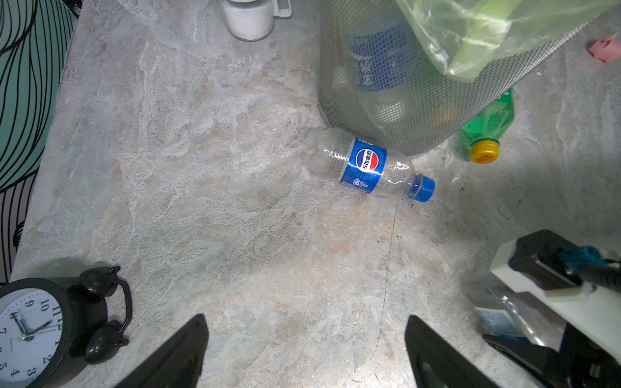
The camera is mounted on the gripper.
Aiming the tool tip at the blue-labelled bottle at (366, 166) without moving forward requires 7.4 cm right and 0.6 cm up.
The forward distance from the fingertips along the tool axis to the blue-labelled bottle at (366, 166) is 18.3 cm.
